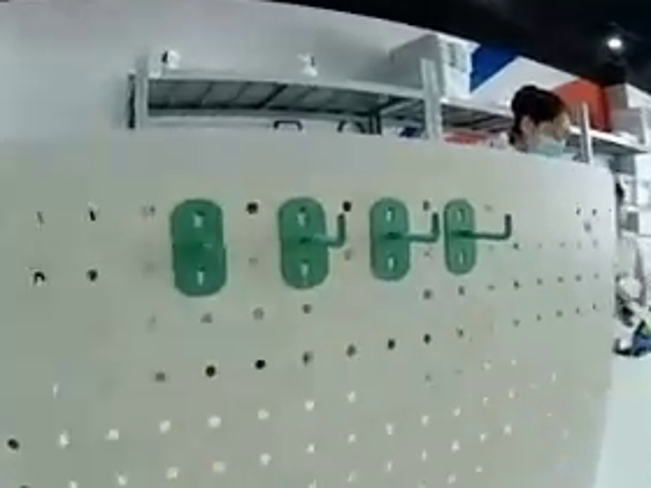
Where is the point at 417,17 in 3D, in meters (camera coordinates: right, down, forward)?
(0.684, -1.663, 3.288)

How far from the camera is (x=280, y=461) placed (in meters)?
0.24

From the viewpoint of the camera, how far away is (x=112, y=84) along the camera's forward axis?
2390 millimetres

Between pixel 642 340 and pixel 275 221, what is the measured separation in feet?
4.30

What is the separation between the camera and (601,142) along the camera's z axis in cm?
357.9

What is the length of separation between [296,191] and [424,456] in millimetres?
182

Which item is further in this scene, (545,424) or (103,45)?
(103,45)

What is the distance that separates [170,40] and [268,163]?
269.6cm

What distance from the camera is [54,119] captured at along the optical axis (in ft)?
7.36

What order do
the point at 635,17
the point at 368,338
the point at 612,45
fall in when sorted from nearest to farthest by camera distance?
the point at 368,338 < the point at 635,17 < the point at 612,45

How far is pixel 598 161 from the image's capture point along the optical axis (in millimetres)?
3818

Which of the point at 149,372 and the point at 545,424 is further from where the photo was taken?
the point at 545,424

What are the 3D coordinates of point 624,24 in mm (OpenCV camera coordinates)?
(2587, -1956, 3372)

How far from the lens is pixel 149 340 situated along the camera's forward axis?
0.21m

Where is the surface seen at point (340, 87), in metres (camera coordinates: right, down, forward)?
(0.083, -0.792, 2.393)

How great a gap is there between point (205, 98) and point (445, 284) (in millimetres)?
2318

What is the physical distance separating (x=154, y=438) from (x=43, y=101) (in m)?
2.58

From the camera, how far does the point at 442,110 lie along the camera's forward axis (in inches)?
110.20

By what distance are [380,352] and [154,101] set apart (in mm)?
2333

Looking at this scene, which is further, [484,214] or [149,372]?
[484,214]

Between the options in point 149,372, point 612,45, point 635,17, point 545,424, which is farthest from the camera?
point 612,45

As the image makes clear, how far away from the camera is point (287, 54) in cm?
286.4

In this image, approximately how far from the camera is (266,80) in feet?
7.22
